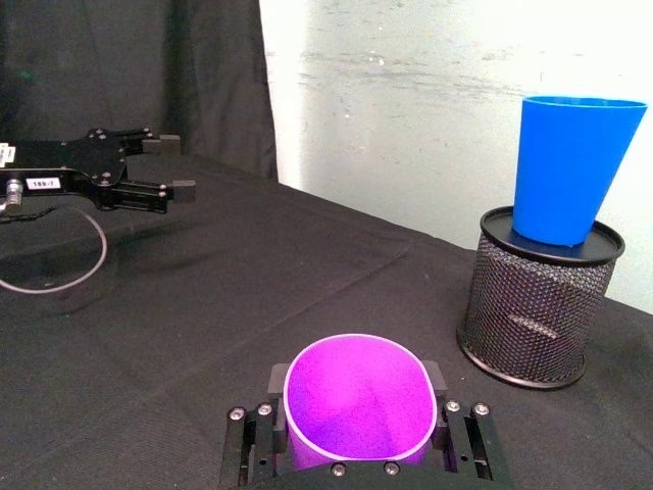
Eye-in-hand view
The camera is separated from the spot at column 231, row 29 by 33.5 in.
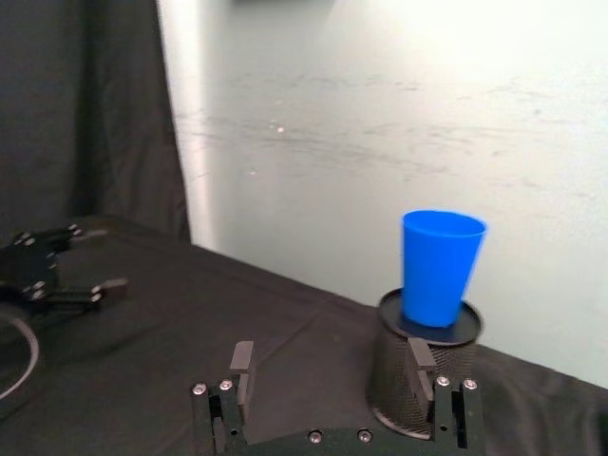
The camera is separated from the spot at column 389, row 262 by 31.7 in.
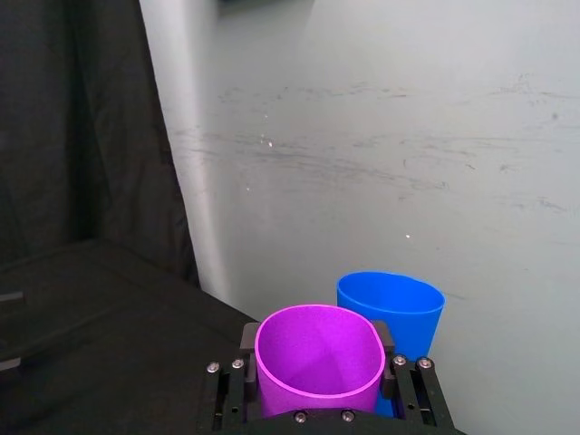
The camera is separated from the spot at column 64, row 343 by 18.0 in.
